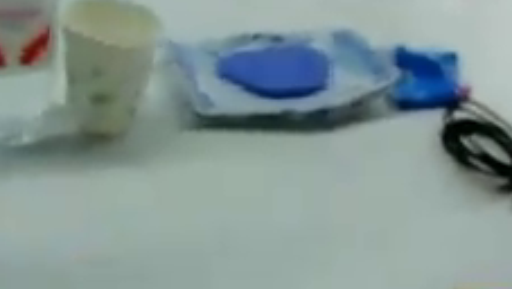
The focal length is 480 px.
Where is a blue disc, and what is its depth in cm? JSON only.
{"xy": [289, 71], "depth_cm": 43.1}
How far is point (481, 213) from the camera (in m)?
0.35
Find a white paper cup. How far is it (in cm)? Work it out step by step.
Location: (109, 32)
Edge pixels: (66, 67), (152, 67)
Size in the image = 152 - 66 = 86 px
True size: about 5.6 cm
Distance from the camera = focal length * true size / size in the image = 480 * 5.6 / 86 = 31.3 cm
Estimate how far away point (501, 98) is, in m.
0.54
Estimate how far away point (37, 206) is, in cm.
27.5
